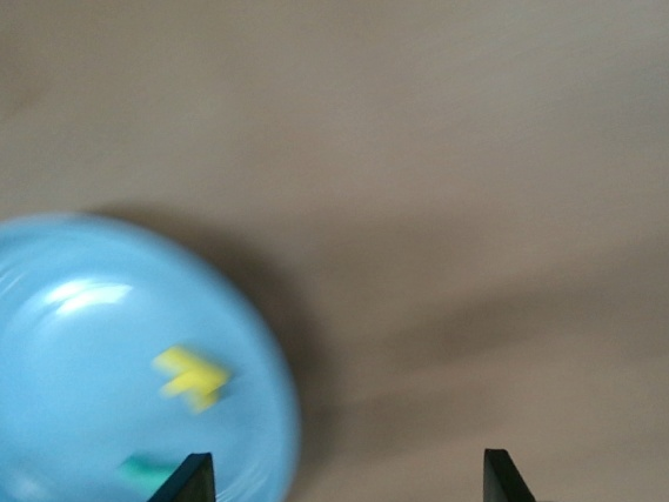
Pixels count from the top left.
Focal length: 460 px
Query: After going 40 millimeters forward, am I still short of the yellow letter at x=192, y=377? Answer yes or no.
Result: Yes
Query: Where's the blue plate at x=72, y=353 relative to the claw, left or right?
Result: Left
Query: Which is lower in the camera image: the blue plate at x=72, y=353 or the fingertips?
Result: The fingertips
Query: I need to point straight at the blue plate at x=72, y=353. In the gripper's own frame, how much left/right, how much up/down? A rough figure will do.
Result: Left: 15 centimeters, then up: 2 centimeters
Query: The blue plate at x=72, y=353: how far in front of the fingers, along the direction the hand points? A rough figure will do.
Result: 7 centimeters
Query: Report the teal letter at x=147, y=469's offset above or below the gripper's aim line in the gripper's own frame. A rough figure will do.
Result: Down: 5 centimeters
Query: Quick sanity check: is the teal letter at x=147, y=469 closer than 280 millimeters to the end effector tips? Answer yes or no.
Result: Yes
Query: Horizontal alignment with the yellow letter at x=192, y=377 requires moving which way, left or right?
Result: Left
